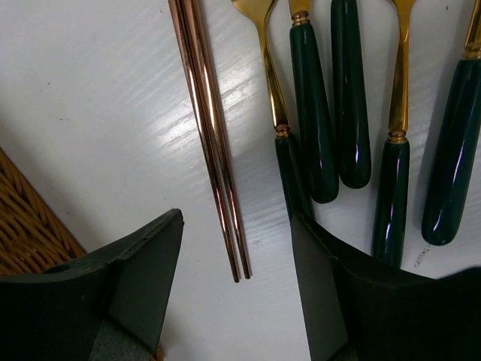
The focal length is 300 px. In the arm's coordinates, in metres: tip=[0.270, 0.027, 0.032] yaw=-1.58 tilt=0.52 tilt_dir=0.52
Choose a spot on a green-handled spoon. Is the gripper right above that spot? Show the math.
Green-handled spoon: pixel (461, 123)
Spot straight below the gripper: (247, 197)
Gap right in the image ≈ 0.093 m
Gap up in the image ≈ 0.050 m
Image right, in the arm's axes = (cos(yaw), sin(yaw)) = (cos(-1.58), sin(-1.58)) = (-0.009, -1.000)
Image up, in the arm's axes = (-sin(yaw), cos(yaw)) = (1.000, -0.009)
Move = gap right × image right + gap up × image up = 0.093 × (-0.009, -1.000) + 0.050 × (1.000, -0.009) = (0.049, -0.093) m
Goal = tip + move = (0.270, 0.027) + (0.049, -0.093) = (0.319, -0.066) m
Distance to move = √(0.049² + (-0.093)²) = 0.105 m
Lined up (within 0.02 m)? 0.105 ≥ 0.02, so no
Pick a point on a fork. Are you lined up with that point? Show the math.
Fork: pixel (389, 222)
Spot straight below the gripper: (247, 197)
Gap right in the image ≈ 0.074 m
Gap up in the image ≈ 0.001 m
Image right, in the arm's axes = (cos(yaw), sin(yaw)) = (cos(-1.58), sin(-1.58)) = (-0.009, -1.000)
Image up, in the arm's axes = (-sin(yaw), cos(yaw)) = (1.000, -0.009)
Move = gap right × image right + gap up × image up = 0.074 × (-0.009, -1.000) + 0.001 × (1.000, -0.009) = (0.000, -0.074) m
Goal = tip + move = (0.270, 0.027) + (0.000, -0.074) = (0.270, -0.047) m
Distance to move = √(0.000² + (-0.074)²) = 0.074 m
Lined up (within 0.02 m)? 0.074 ≥ 0.02, so no
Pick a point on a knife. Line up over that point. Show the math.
Knife: pixel (313, 108)
Spot straight below the gripper: (247, 197)
Gap right in the image ≈ 0.033 m
Gap up in the image ≈ 0.053 m
Image right, in the arm's axes = (cos(yaw), sin(yaw)) = (cos(-1.58), sin(-1.58)) = (-0.009, -1.000)
Image up, in the arm's axes = (-sin(yaw), cos(yaw)) = (1.000, -0.009)
Move = gap right × image right + gap up × image up = 0.033 × (-0.009, -1.000) + 0.053 × (1.000, -0.009) = (0.053, -0.033) m
Goal = tip + move = (0.270, 0.027) + (0.053, -0.033) = (0.323, -0.006) m
Distance to move = √(0.053² + (-0.033)²) = 0.062 m
Already lined up (within 0.02 m)? 0.062 ≥ 0.02, so no
